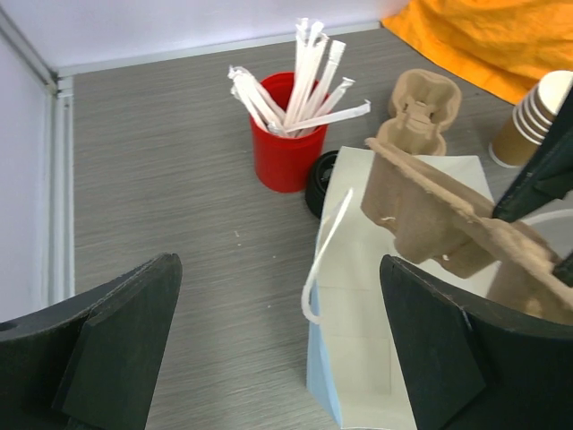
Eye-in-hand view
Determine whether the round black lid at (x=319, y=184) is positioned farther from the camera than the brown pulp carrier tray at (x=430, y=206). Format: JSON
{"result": true}

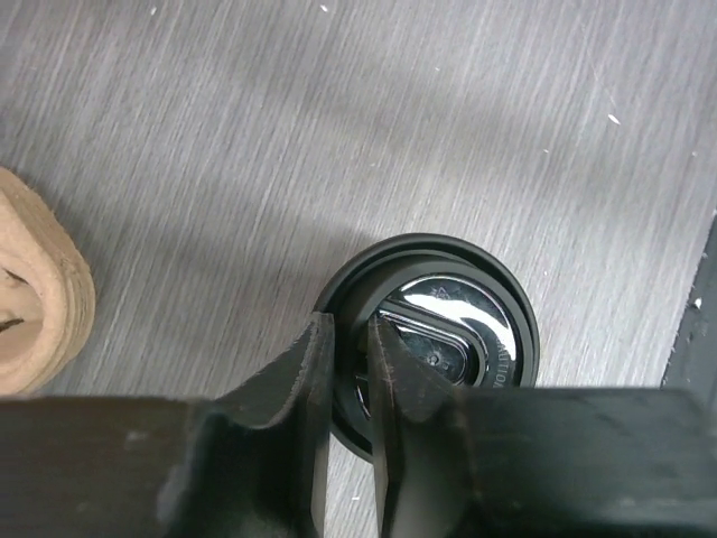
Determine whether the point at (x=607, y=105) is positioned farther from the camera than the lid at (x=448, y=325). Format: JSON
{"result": true}

